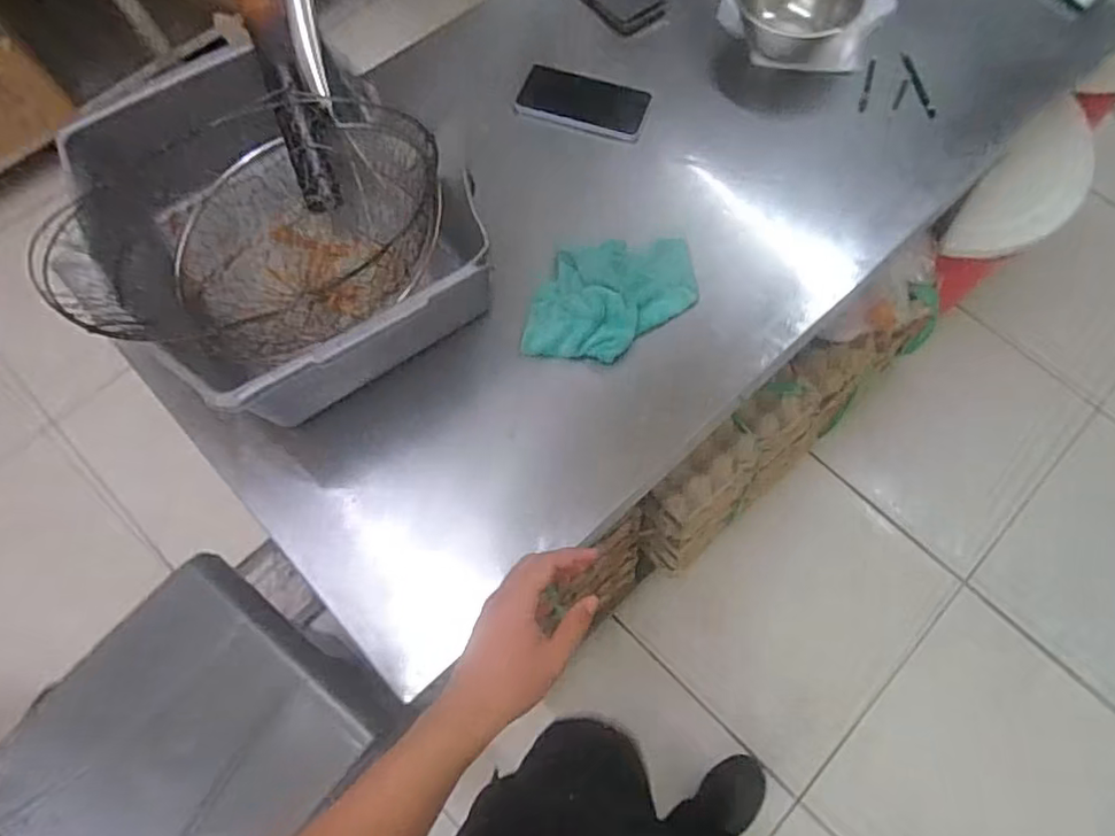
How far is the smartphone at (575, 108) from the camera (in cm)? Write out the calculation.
Edge pixels: (520, 87), (645, 118)
Real size parallel to the image plane ≈ 16.8 cm
Apparent size = √((645 − 520)² + (118 − 87)²) = 129 px
Focal length ≈ 660 px
Distance from the camera = focal length × real size ÷ apparent size = 660 × 16.8 ÷ 129 = 86.0 cm
